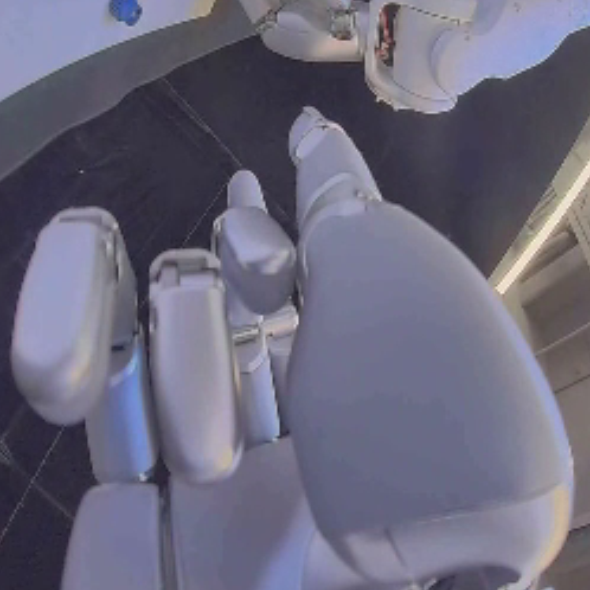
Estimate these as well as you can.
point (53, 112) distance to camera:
21.6 centimetres
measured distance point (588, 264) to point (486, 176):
180.3 centimetres
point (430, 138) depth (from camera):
101.2 centimetres
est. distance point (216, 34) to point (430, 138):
87.0 centimetres
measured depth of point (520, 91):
90.4 centimetres
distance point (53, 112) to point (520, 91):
134.7 centimetres
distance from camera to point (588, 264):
188.5 centimetres
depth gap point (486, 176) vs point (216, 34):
67.7 centimetres
